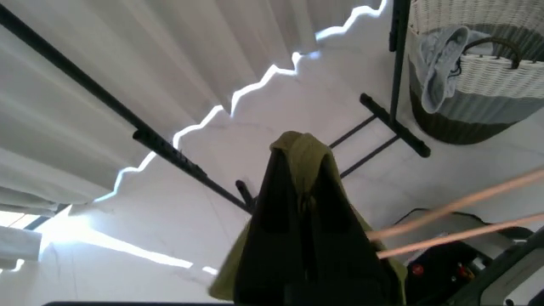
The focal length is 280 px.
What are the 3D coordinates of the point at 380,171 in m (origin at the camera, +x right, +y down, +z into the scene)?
(0.453, 0.074, 1.143)

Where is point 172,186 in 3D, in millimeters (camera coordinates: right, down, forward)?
(-503, 170, 1413)

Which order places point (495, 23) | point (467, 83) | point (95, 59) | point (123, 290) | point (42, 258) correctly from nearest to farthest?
point (467, 83) → point (495, 23) → point (95, 59) → point (123, 290) → point (42, 258)

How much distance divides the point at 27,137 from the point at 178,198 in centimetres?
66.0

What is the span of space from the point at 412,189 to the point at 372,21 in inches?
38.30

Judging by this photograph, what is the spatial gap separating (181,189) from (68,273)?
697 millimetres

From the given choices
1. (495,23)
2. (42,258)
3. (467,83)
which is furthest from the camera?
(42,258)

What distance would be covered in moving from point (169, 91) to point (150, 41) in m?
0.26

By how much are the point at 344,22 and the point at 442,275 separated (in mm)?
1343

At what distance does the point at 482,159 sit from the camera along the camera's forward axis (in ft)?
3.44

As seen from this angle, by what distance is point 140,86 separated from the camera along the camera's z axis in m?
1.23

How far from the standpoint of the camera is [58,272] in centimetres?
137.5

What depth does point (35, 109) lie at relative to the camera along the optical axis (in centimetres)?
105.7

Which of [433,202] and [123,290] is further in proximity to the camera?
[123,290]

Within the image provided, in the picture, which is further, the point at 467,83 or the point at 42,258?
the point at 42,258

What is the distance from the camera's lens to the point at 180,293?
45.27 inches

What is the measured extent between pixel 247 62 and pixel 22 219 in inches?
56.82

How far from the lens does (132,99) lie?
4.106 ft

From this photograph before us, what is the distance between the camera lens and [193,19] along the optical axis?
1.13 metres

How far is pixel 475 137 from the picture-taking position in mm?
1024

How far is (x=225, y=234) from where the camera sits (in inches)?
47.84

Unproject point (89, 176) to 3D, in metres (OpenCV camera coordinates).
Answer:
(-0.920, 0.116, 1.385)
